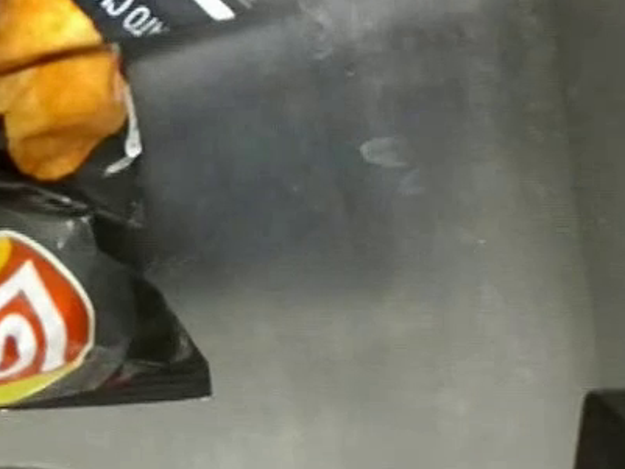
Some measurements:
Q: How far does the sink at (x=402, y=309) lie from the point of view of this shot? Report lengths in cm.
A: 31.2
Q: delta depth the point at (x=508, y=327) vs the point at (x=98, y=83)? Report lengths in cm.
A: 6.2
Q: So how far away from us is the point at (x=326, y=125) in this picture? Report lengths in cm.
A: 29.2
